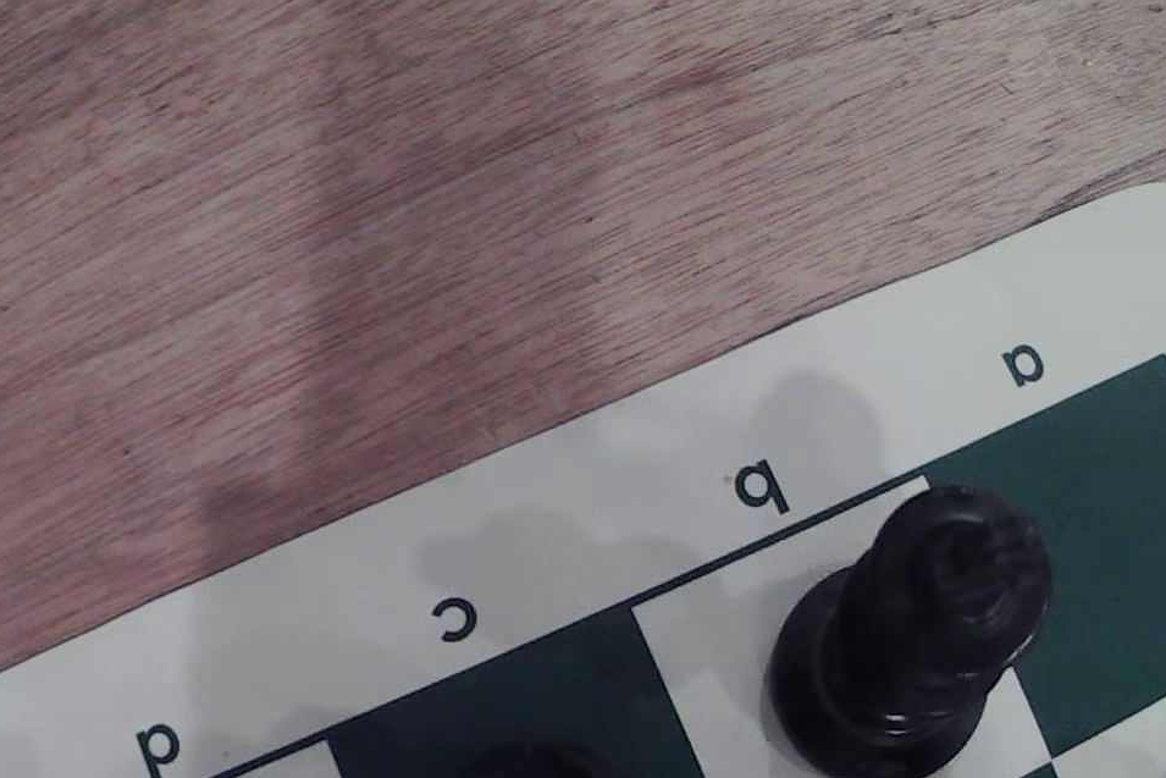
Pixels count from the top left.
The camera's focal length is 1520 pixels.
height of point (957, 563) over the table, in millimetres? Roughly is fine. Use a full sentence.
Measured up from the table, point (957, 563) is at 55 mm.
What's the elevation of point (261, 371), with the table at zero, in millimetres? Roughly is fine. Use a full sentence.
Relative to the table, the height of point (261, 371) is 0 mm.
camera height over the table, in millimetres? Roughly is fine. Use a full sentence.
The camera is 168 mm above the table.
